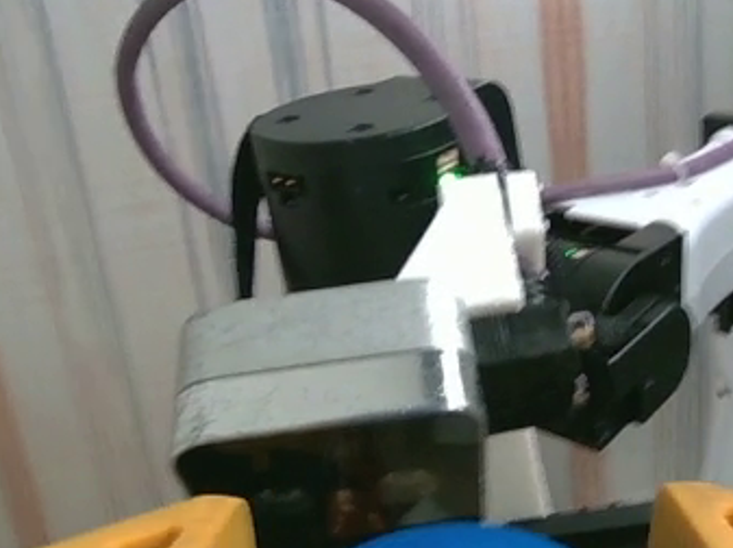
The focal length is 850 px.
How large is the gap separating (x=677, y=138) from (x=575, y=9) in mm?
149

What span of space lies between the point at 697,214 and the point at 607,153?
0.41 metres

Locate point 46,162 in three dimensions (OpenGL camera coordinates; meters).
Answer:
(-0.256, 0.091, -0.698)

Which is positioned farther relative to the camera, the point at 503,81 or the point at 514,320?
the point at 503,81

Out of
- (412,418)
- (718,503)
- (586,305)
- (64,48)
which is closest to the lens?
(718,503)

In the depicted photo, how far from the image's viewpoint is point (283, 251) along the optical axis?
218 millimetres

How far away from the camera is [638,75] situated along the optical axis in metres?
0.70

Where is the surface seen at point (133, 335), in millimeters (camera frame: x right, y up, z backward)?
(-199, -52, -756)

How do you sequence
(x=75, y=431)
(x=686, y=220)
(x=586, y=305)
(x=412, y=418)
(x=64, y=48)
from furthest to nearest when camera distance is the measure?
(x=75, y=431) > (x=64, y=48) > (x=686, y=220) > (x=586, y=305) > (x=412, y=418)

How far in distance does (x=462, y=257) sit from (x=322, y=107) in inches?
4.21

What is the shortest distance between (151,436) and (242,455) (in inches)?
28.03

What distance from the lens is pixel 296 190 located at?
0.20m

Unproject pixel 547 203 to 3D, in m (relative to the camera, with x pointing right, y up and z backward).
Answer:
(0.074, 0.029, -0.339)

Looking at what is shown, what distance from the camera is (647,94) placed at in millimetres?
704

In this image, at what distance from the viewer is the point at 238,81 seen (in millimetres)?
685

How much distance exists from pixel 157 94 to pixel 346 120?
0.51m

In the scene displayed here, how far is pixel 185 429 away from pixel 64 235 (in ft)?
2.13

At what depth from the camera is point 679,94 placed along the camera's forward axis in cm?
70.6

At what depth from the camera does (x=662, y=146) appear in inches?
28.40

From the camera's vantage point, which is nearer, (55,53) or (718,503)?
(718,503)

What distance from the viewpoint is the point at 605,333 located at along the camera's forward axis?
257 mm

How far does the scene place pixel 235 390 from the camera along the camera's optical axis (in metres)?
0.12

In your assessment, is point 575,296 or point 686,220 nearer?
point 575,296
